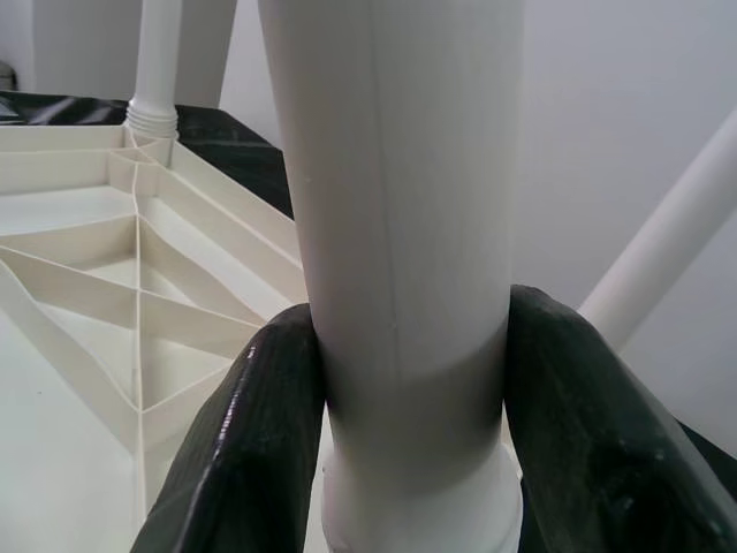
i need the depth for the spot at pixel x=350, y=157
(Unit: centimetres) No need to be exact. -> Looks like 6 centimetres.
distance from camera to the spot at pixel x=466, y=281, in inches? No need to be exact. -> About 3 inches.
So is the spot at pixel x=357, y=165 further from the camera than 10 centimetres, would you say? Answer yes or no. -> No
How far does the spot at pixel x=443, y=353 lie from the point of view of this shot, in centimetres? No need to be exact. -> That's 7 centimetres.
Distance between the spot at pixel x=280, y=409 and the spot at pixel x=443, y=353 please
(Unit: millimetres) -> Just about 26 millimetres.
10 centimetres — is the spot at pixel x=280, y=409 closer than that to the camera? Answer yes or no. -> Yes
